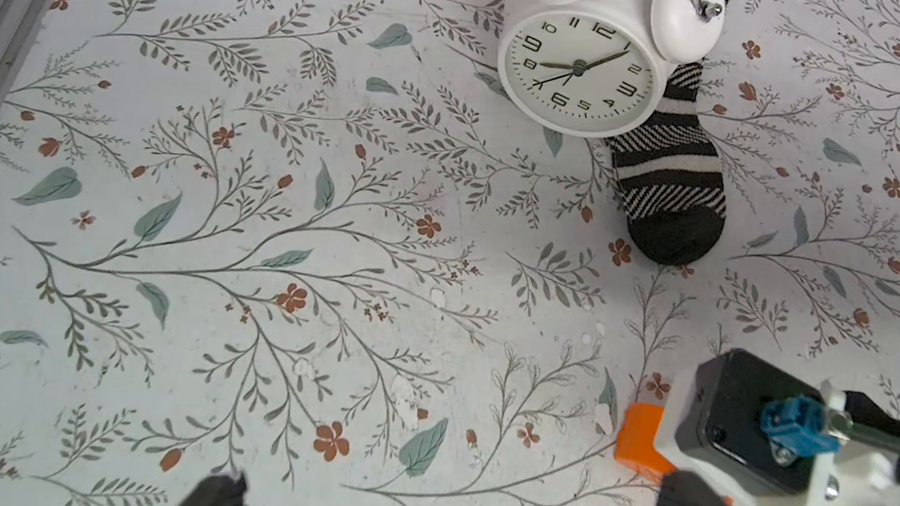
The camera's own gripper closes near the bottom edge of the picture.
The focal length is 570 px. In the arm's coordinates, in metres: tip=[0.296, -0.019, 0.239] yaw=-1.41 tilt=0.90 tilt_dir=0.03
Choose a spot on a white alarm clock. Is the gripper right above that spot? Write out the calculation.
White alarm clock: at (581, 62)
Spot straight below the gripper: (390, 471)
Gap right in the image ≈ 0.098 m
Gap up in the image ≈ 0.209 m
Image right, in the arm's axes = (cos(yaw), sin(yaw)) = (cos(-1.41), sin(-1.41)) = (0.160, -0.987)
Image up, in the arm's axes = (-sin(yaw), cos(yaw)) = (0.987, 0.160)
Move = gap right × image right + gap up × image up = 0.098 × (0.160, -0.987) + 0.209 × (0.987, 0.160) = (0.222, -0.063) m
Target = tip + move = (0.296, -0.019) + (0.222, -0.063) = (0.518, -0.082) m
Length of the move = √(0.222² + (-0.063)²) = 0.231 m
Lined up (within 0.02 m)? 0.231 ≥ 0.02, so no
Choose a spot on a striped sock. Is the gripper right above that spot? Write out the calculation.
Striped sock: at (670, 177)
Spot straight below the gripper: (390, 471)
Gap right in the image ≈ 0.177 m
Gap up in the image ≈ 0.168 m
Image right, in the arm's axes = (cos(yaw), sin(yaw)) = (cos(-1.41), sin(-1.41)) = (0.160, -0.987)
Image up, in the arm's axes = (-sin(yaw), cos(yaw)) = (0.987, 0.160)
Move = gap right × image right + gap up × image up = 0.177 × (0.160, -0.987) + 0.168 × (0.987, 0.160) = (0.194, -0.148) m
Target = tip + move = (0.296, -0.019) + (0.194, -0.148) = (0.490, -0.167) m
Length of the move = √(0.194² + (-0.148)²) = 0.244 m
Lined up (within 0.02 m)? 0.244 ≥ 0.02, so no
